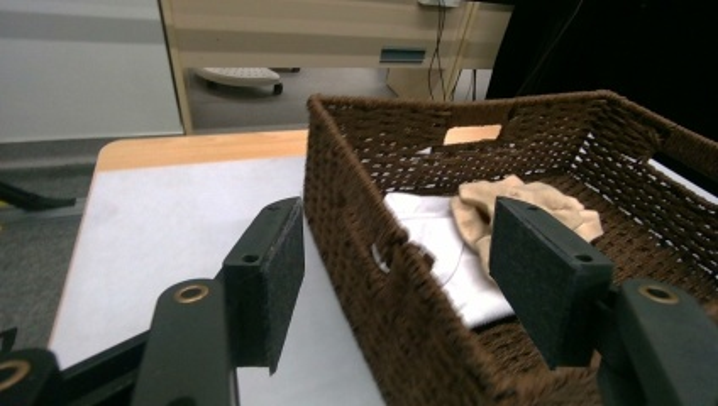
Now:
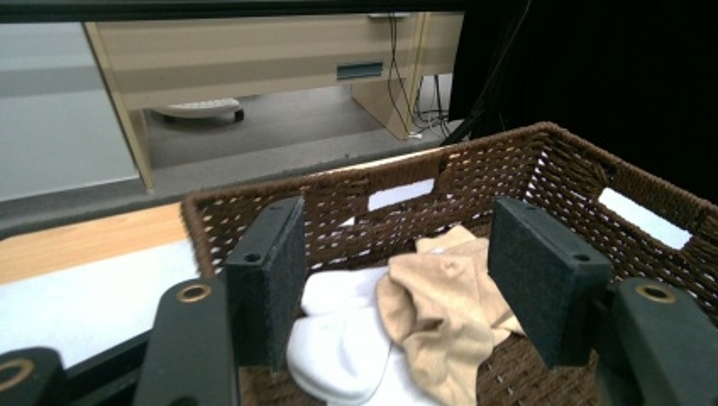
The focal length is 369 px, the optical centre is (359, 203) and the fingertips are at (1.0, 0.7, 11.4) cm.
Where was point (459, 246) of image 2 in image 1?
[518, 186]
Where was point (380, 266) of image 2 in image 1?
[445, 196]
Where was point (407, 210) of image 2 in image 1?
[475, 150]
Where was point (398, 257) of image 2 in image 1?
[468, 185]
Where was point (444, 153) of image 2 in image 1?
[515, 101]
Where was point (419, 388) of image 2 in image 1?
[486, 282]
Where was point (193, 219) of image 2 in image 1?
[321, 110]
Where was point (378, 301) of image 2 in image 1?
[453, 212]
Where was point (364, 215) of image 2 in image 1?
[440, 147]
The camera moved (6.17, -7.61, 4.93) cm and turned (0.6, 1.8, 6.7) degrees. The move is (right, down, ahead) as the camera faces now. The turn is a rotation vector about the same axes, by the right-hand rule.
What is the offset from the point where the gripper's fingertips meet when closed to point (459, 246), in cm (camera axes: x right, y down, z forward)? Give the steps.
In image 1: (518, 186)
Lens distortion: small
With the camera's turn undone = (518, 186) rotated by (-0.6, -1.8, -6.7) degrees = (502, 173)
Shift in y = 173 − 246 = -73 px
Pixels from centre = 173 − 203 = -30 px
Depth = (focal length × move down − pixels from centre × move ahead) ÷ shift = (369 × (-7.61) − (-30) × 4.93) ÷ (-73) = (-2808.09 − (-147.9)) ÷ (-73) = -2660.19 ÷ (-73) = 36.4 cm
Right of the camera = (x − centre x) × depth ÷ focal length = (459 − 359) × 36.4 ÷ 369 = 9.9 cm
Down from the camera = (y − centre y) × depth ÷ focal length = (246 − 203) × 36.4 ÷ 369 = 4.2 cm
Offset = (right, down, depth) − fingertips = (9.9, 4.2, 36.4) − (1.0, 0.7, 11.4) = (8.9, 3.5, 25.0) cm
If I closed now, would that point be between the fingertips? no
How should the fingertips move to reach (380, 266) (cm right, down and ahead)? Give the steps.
In image 1: (445, 196)
Lens distortion: small
With the camera's turn undone = (445, 196) rotated by (-0.6, -1.8, -6.7) degrees = (432, 191)
Shift in y = 191 − 266 = -75 px
Pixels from centre = 191 − 203 = -12 px
Depth = (focal length × move down − pixels from centre × move ahead) ÷ shift = (369 × (-7.61) − (-12) × 4.93) ÷ (-75) = (-2808.09 − (-59.16)) ÷ (-75) = -2748.93 ÷ (-75) = 36.7 cm
Right of the camera = (x − centre x) × depth ÷ focal length = (380 − 359) × 36.7 ÷ 369 = 2.1 cm
Down from the camera = (y − centre y) × depth ÷ focal length = (266 − 203) × 36.7 ÷ 369 = 6.3 cm
Offset = (right, down, depth) − fingertips = (2.1, 6.3, 36.7) − (1.0, 0.7, 11.4) = (1.1, 5.6, 25.3) cm
If I closed now, would that point be between the fingertips? no
